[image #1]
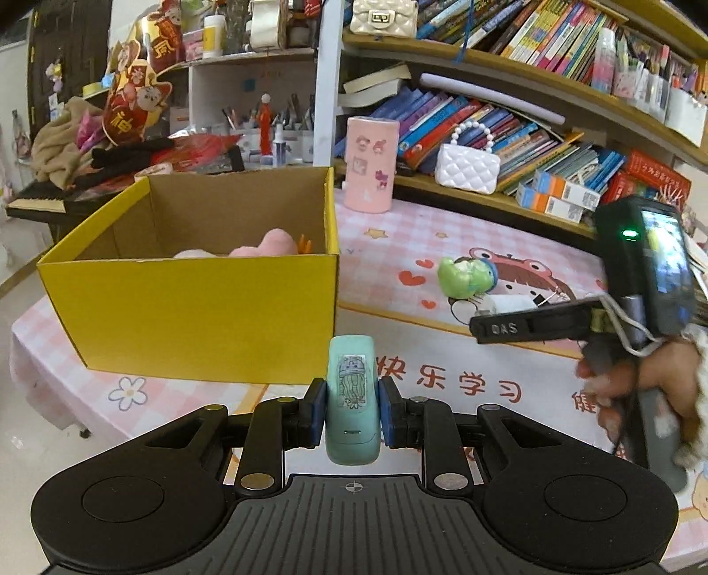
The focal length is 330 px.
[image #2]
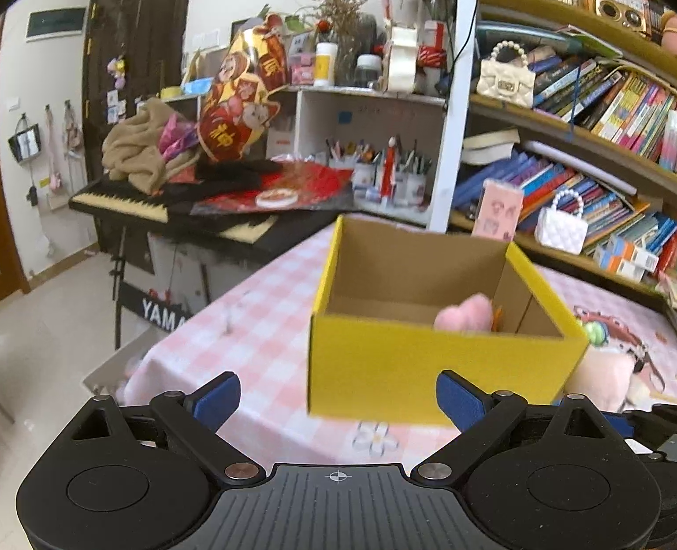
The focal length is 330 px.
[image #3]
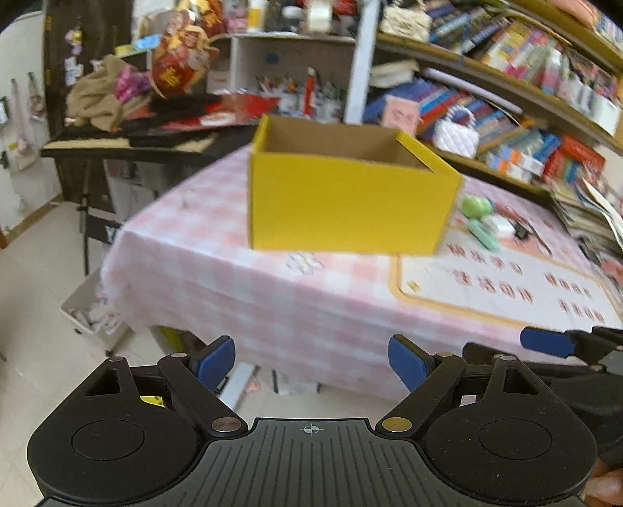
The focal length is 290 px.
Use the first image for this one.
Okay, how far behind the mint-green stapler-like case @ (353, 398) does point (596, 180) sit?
42.2 cm.
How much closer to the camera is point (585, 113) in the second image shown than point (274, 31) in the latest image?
14.9 cm.
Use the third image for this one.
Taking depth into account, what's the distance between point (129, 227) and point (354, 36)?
73.9 cm.
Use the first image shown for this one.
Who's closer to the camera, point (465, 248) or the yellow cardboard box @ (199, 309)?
The yellow cardboard box @ (199, 309).
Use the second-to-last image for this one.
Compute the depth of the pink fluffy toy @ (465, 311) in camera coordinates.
36.4 cm.
